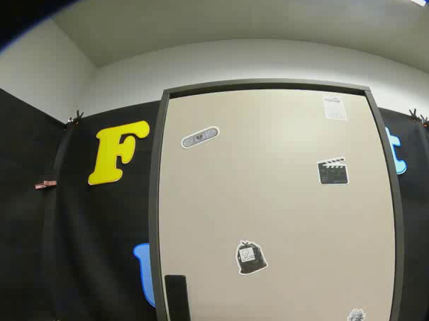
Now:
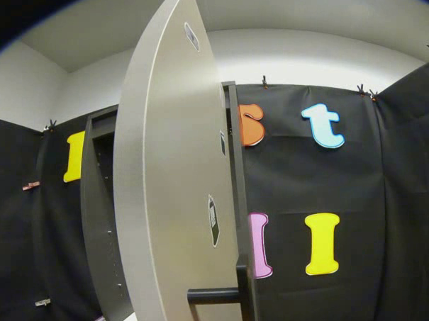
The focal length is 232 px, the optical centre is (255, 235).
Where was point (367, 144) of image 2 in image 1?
[422, 170]
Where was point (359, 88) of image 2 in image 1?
[412, 113]
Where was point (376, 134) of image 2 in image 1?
out of view
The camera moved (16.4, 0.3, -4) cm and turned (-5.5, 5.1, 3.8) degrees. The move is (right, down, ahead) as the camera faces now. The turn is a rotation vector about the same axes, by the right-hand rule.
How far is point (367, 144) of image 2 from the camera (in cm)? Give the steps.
In image 1: (422, 170)
Lens distortion: too large to triangulate
Estimated depth ≈ 89.6 cm
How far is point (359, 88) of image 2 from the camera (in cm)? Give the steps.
In image 1: (412, 113)
Lens distortion: too large to triangulate
Estimated depth ≈ 87.1 cm
